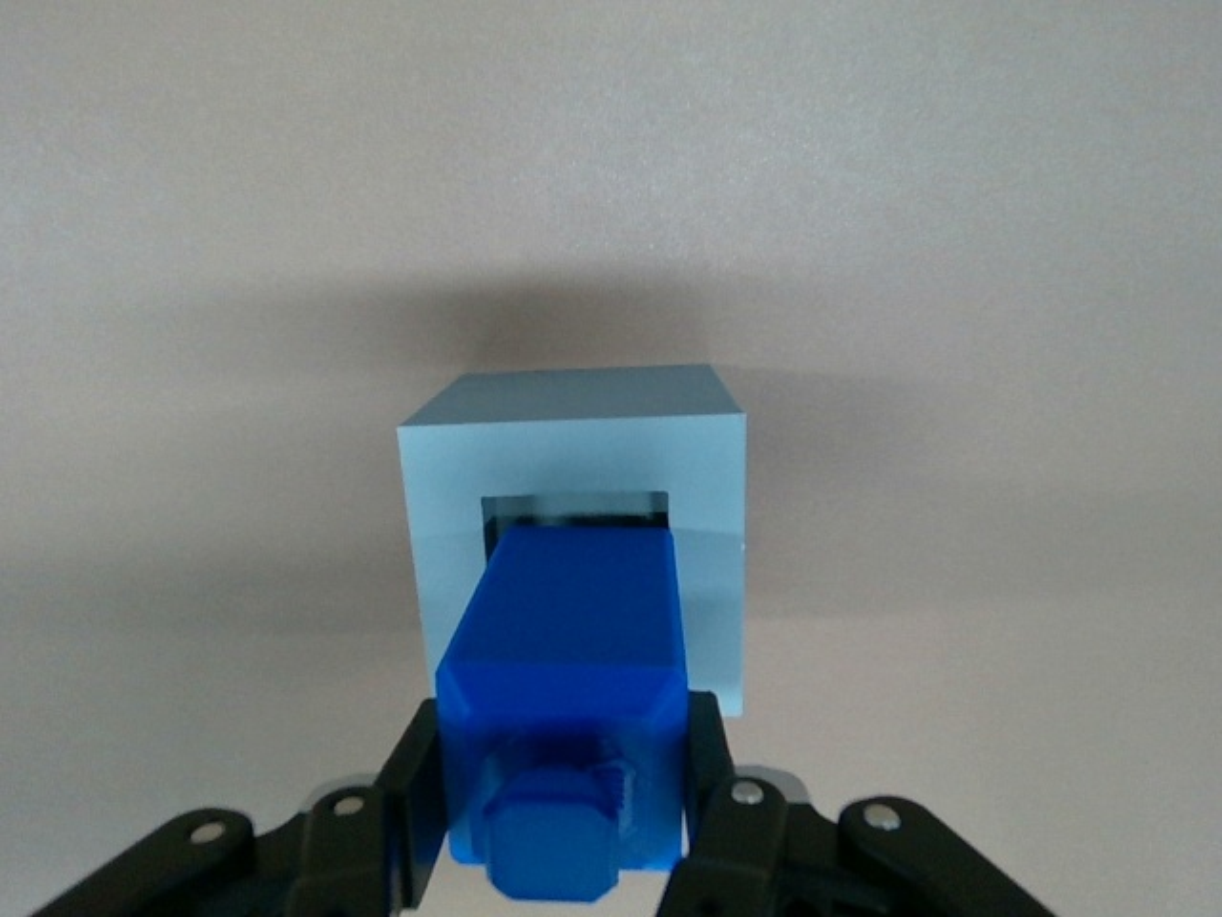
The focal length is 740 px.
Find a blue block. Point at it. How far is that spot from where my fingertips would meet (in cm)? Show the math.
Where the fingertips would meet: at (573, 712), depth ~ 15.5 cm
Blue block: at (562, 677), depth ~ 13.3 cm
Forward = object depth - fingertip depth = 13.3 - 15.5 = -2.2 cm
Right of the fingertips ~ -0.1 cm
Down from the fingertips ~ -1.4 cm
Distance = sqrt(forward**2 + right**2 + down**2) = sqrt((-2.2)**2 + (-0.1)**2 + (-1.4)**2) = 2.6 cm
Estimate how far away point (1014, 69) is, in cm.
23.4
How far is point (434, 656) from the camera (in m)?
0.21
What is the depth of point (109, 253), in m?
0.25
